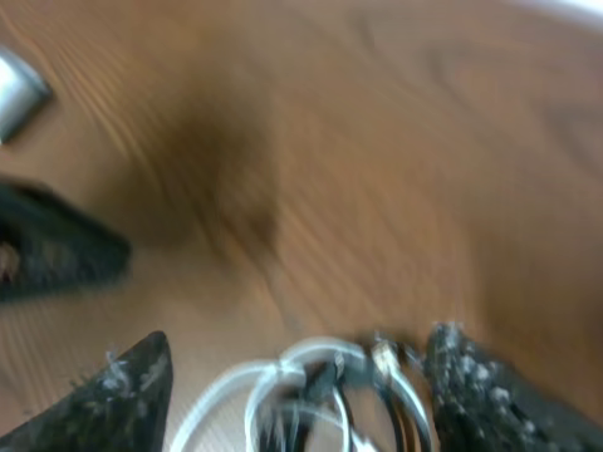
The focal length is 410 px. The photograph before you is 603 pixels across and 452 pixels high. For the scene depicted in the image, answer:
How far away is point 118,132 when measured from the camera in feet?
1.32

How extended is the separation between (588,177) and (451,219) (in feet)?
0.30

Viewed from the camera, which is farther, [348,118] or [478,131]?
[348,118]

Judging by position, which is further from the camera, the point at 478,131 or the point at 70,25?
the point at 70,25

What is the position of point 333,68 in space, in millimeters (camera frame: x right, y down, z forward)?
(29, -142, 368)

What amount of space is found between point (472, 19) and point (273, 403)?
1.144ft

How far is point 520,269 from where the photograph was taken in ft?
0.86

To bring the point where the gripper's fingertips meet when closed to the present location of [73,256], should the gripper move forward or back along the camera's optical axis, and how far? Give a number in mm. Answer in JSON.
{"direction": "forward", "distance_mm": 101}

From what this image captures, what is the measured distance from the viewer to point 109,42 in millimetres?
466

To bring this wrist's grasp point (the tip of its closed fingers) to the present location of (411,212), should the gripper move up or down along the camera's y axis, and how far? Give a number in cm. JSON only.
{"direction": "up", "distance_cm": 4.4}

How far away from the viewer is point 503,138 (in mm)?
301

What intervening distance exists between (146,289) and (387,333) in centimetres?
18.8

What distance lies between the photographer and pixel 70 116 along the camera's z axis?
430 mm

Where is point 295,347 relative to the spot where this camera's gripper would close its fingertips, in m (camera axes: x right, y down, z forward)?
(-0.001, 0.047, 0.180)

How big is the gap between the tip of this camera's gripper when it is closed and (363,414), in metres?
0.18

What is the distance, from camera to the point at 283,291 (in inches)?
11.52

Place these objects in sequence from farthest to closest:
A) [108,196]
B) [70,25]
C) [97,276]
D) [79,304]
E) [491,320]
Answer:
[70,25] → [108,196] → [79,304] → [491,320] → [97,276]

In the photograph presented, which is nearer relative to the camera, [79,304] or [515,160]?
[515,160]

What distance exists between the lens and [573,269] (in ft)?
0.83

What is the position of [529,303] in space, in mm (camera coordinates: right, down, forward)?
(140, 47, 252)

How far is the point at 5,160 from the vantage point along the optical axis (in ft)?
1.40

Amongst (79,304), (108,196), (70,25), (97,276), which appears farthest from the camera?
(70,25)

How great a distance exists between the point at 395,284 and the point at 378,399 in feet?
0.24

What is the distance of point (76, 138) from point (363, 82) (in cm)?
29.6

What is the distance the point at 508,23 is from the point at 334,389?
0.32 meters

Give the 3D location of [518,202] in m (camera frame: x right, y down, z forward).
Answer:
(0.147, -0.016, 0.279)

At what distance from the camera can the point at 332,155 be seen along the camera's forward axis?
1.083ft
